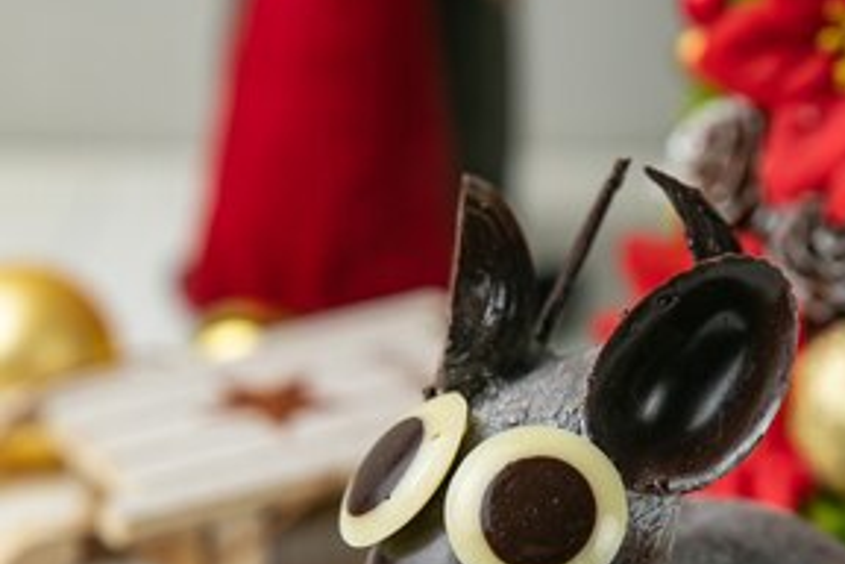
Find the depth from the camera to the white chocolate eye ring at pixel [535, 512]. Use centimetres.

49.6

